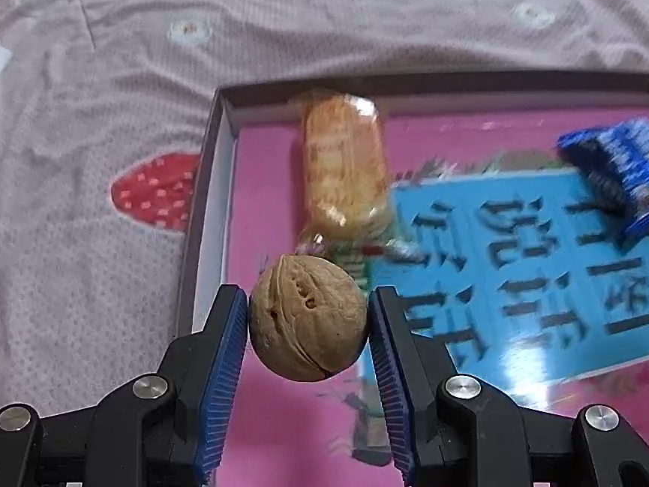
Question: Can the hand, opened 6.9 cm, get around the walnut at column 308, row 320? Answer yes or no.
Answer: Yes

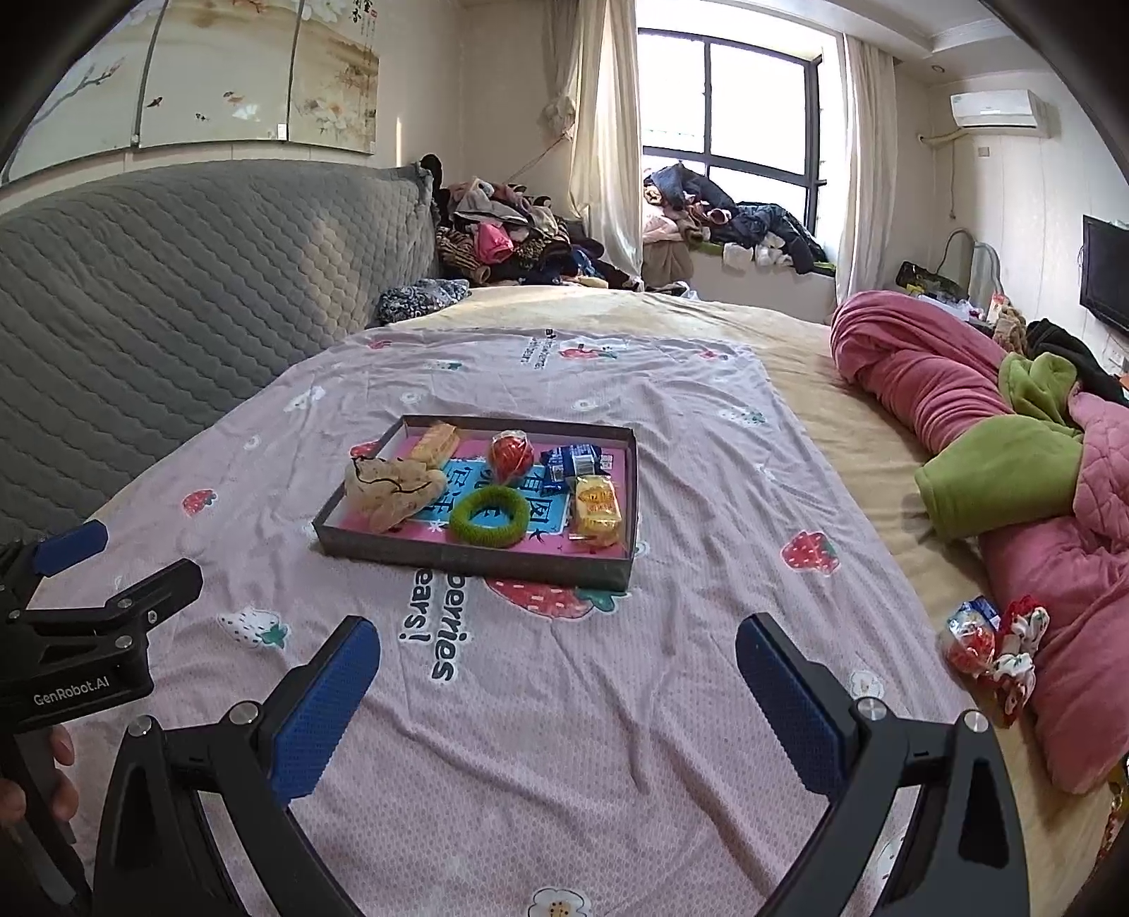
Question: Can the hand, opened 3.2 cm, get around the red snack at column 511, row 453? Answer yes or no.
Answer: No

